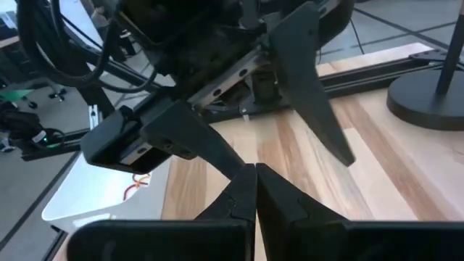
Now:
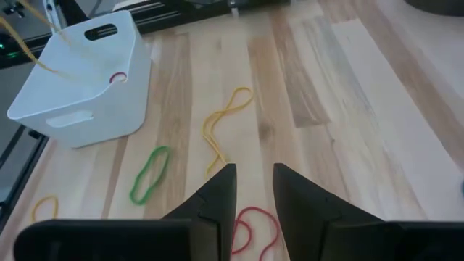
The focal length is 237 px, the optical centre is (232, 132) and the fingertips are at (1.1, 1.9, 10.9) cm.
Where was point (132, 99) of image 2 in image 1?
[150, 202]
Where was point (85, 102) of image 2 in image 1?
[111, 207]
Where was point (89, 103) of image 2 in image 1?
[114, 208]
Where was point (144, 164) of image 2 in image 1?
out of view
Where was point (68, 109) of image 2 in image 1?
[93, 213]
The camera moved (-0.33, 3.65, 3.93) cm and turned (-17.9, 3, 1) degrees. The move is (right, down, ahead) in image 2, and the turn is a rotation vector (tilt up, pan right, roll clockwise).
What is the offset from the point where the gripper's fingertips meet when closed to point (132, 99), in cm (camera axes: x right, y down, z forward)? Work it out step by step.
In image 1: (150, 202)
Lens distortion: small
Corrected for the turn = (150, 202) rotated by (17.9, -3, -1) degrees = (140, 128)
Shift in y = 128 - 99 = 29 px
Pixels from centre = 128 - 132 = -4 px
Depth = (focal length * move down - pixels from centre * move ahead) / shift = (237 * 3.65 - (-4) * 3.93) / 29 = (865.05 - (-15.72)) / 29 = 880.77 / 29 = 30.4 cm
Right of the camera: about -13.0 cm
Down from the camera: about -4.3 cm
From the fingertips = (right, down, depth) - fingertips = (-13.0, -4.3, 30.4) - (1.1, 1.9, 10.9) = (-14.1, -6.2, 19.5) cm
If I closed now, would that point be between the fingertips? no
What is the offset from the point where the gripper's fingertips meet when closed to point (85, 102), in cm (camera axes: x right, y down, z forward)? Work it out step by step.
In image 1: (111, 207)
Lens distortion: small
Corrected for the turn = (111, 207) rotated by (17.9, -3, -1) degrees = (102, 134)
Shift in y = 134 - 102 = 32 px
Pixels from centre = 134 - 132 = 2 px
Depth = (focal length * move down - pixels from centre * move ahead) / shift = (237 * 3.65 - 2 * 3.93) / 32 = (865.05 - 7.86) / 32 = 857.19 / 32 = 26.8 cm
Right of the camera: about -16.8 cm
Down from the camera: about -3.5 cm
From the fingertips = (right, down, depth) - fingertips = (-16.8, -3.5, 26.8) - (1.1, 1.9, 10.9) = (-17.9, -5.4, 15.9) cm
If I closed now, would that point be between the fingertips? no
